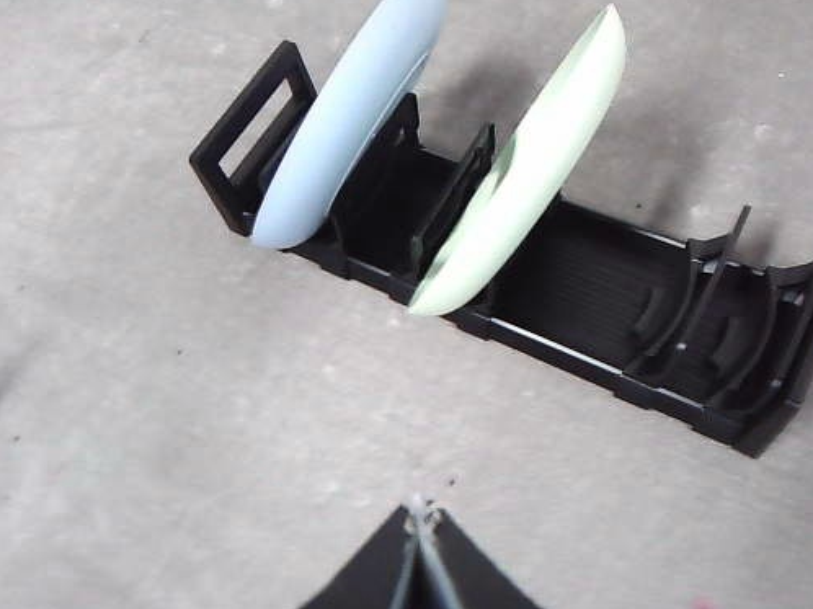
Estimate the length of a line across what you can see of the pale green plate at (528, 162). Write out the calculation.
Physical span ≈ 16.4 cm
Opposite edges: (436, 314), (622, 28)
Span in pixels = √((622 - 436)² + (314 - 28)²) = 341 px
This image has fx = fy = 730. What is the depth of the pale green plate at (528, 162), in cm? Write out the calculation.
Depth = focal length × physical span / span in pixels = 730 × 16.4 / 341 = 35.1 cm
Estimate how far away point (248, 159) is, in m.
0.52
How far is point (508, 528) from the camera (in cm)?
44.1
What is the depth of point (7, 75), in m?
0.65
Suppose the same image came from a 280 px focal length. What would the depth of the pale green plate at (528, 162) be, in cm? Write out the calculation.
Depth = focal length × physical span / span in pixels = 280 × 16.4 / 341 = 13.5 cm
